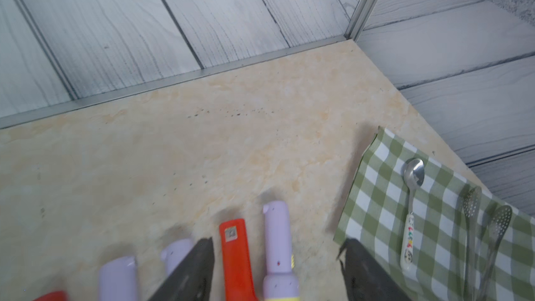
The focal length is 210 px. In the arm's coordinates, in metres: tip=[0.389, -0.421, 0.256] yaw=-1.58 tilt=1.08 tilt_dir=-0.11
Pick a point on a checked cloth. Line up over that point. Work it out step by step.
Checked cloth: pixel (375, 209)
Spot straight below the gripper: (241, 266)
Error right in the image ≈ 0.208 m
Error up in the image ≈ 0.074 m
Image right, in the arm's axes = (cos(yaw), sin(yaw)) = (cos(-1.58), sin(-1.58)) = (-0.009, -1.000)
Image up, in the arm's axes = (-sin(yaw), cos(yaw)) = (1.000, -0.009)
Move = error right × image right + error up × image up = 0.208 × (-0.009, -1.000) + 0.074 × (1.000, -0.009) = (0.072, -0.209) m
New position = tip + move = (0.389, -0.421) + (0.072, -0.209) = (0.461, -0.630) m
Length of the move = √(0.072² + (-0.209)²) = 0.221 m
Lined up already (within 0.02 m)? 0.221 ≥ 0.02, so no
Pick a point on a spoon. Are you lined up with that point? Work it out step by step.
Spoon: pixel (415, 167)
Spot straight below the gripper: (241, 266)
Error right in the image ≈ 0.294 m
Error up in the image ≈ 0.140 m
Image right, in the arm's axes = (cos(yaw), sin(yaw)) = (cos(-1.58), sin(-1.58)) = (-0.009, -1.000)
Image up, in the arm's axes = (-sin(yaw), cos(yaw)) = (1.000, -0.009)
Move = error right × image right + error up × image up = 0.294 × (-0.009, -1.000) + 0.140 × (1.000, -0.009) = (0.137, -0.295) m
New position = tip + move = (0.389, -0.421) + (0.137, -0.295) = (0.526, -0.716) m
Length of the move = √(0.137² + (-0.295)²) = 0.325 m
Lined up (within 0.02 m)? 0.325 ≥ 0.02, so no
